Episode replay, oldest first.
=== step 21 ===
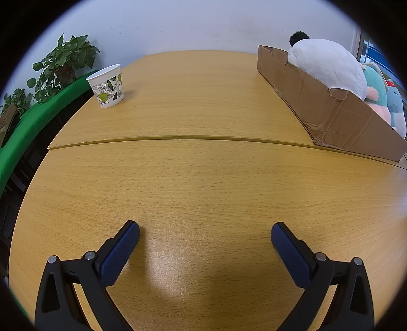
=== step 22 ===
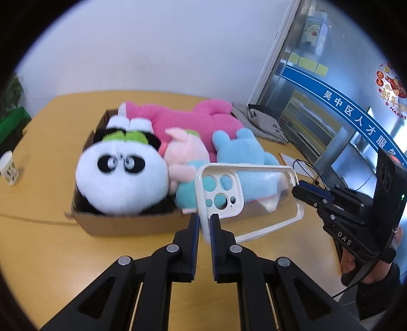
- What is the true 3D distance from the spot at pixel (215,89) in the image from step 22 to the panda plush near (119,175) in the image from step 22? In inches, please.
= 35
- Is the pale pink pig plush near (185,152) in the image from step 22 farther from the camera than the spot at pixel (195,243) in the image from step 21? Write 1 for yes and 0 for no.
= 1
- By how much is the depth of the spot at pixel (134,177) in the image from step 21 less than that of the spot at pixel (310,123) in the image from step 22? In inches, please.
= 23
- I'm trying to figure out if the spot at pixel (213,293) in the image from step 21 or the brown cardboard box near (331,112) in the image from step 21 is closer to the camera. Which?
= spot at pixel (213,293) in the image from step 21
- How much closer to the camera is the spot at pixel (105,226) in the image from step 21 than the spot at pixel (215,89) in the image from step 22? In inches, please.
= 30
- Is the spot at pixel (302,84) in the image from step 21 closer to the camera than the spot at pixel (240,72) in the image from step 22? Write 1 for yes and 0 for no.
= 1
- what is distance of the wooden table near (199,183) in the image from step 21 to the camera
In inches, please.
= 5
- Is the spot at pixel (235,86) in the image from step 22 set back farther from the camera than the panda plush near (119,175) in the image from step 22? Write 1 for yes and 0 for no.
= 1
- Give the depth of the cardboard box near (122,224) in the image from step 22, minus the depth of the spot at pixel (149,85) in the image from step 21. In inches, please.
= -3
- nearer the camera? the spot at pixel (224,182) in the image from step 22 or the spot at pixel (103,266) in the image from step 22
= spot at pixel (224,182) in the image from step 22
